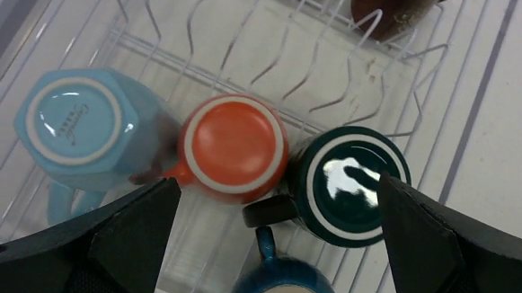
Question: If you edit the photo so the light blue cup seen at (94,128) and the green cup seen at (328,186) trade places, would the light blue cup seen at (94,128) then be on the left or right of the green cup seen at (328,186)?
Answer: Right

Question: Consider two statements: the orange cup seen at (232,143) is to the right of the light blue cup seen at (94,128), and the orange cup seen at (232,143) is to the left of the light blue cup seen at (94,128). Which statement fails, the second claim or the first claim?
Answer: The second claim

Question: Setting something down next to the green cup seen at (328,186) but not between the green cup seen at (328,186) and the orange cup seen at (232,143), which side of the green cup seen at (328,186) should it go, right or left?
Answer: Right

